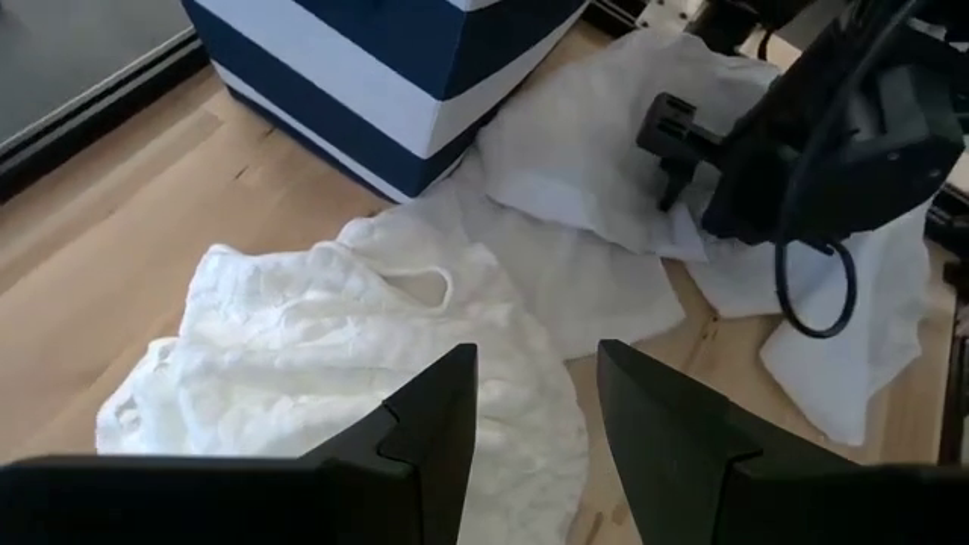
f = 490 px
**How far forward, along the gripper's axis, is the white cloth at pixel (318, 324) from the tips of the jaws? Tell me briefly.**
Looks like 15.1 cm.

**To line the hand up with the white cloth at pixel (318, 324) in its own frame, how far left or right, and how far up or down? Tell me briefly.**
You'd move 10.5 cm left and 6.3 cm down.

